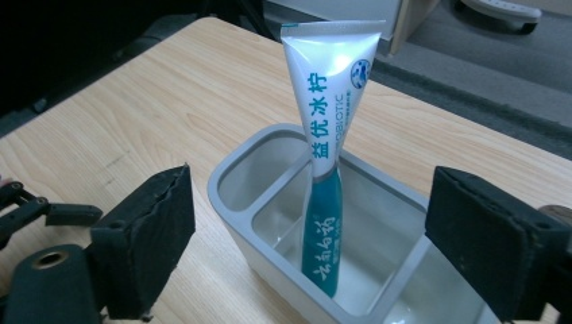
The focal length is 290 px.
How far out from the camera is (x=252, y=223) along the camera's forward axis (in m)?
0.156

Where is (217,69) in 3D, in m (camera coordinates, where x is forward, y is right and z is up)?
(0.412, -0.095, 0.130)

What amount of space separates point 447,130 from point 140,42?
1.619 m

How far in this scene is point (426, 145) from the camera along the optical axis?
317 millimetres

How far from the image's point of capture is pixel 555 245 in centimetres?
5.7

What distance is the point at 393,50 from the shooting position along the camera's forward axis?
135.2 centimetres

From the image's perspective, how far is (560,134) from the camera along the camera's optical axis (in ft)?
3.441

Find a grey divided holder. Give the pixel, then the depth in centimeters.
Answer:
(232, 177), 18.3 centimeters

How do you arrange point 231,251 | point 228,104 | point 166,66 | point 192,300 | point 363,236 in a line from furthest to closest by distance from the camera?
point 166,66 > point 228,104 > point 231,251 > point 192,300 > point 363,236

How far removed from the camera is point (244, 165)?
18.9 cm

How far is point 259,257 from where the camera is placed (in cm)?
16.0

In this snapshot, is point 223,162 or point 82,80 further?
point 82,80

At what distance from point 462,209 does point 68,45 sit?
1549 mm

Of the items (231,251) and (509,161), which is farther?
(509,161)

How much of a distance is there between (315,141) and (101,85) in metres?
0.393

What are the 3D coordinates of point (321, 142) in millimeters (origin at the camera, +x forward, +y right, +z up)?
(136, 17, 9)

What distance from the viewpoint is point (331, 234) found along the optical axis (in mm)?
165

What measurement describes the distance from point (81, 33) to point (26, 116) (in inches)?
15.99
